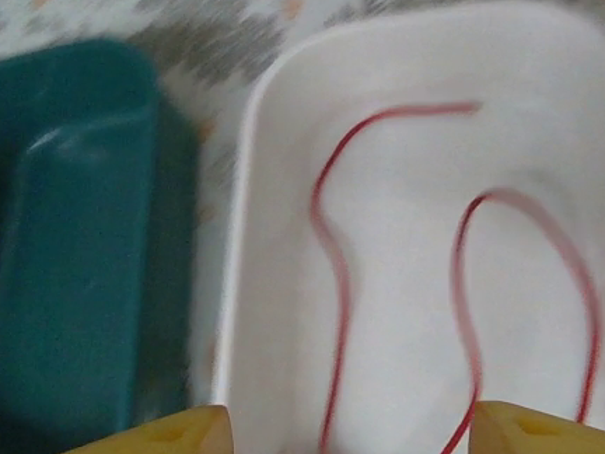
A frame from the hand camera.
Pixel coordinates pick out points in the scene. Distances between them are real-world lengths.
The vector from pixel (338, 146) to pixel (306, 10) has a length of 0.105 meters.
From the viewpoint of this photo, pixel (402, 2) is 0.321 meters away.
As for pixel (338, 146) and pixel (306, 10), the farther away is pixel (306, 10).
Relative to the camera, pixel (217, 202) sits at a depth of 0.324 meters.
Relative to the camera, pixel (336, 166) sits at a depth of 0.297 meters.
